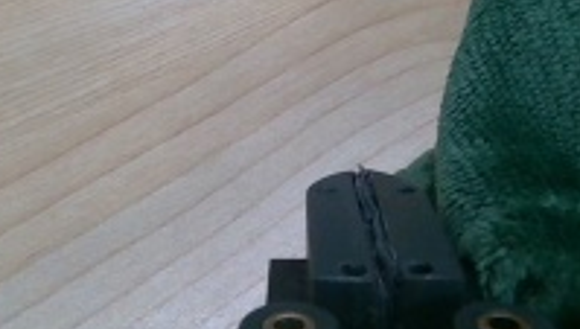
Any idea how far the spot at pixel (x=552, y=45) is from the spot at pixel (x=211, y=278), in centimetres? Tell me briefly.
Looks like 9.2 cm.
Depth to the spot at pixel (x=491, y=257), please. In centimetres, please. Tell me briefly.
8.6 cm, roughly.
Figure out whether the spot at pixel (x=552, y=45) or the spot at pixel (x=322, y=120) is nearer the camera. Tell me briefly.
The spot at pixel (x=552, y=45).
Has the spot at pixel (x=211, y=278) got more than 10 cm of space between it and the camera?
Yes.
Is the camera closer to the spot at pixel (x=528, y=59) than to the spot at pixel (x=30, y=280)?
Yes.
Is the spot at pixel (x=342, y=246) less than 6 cm out from the lens?
No.
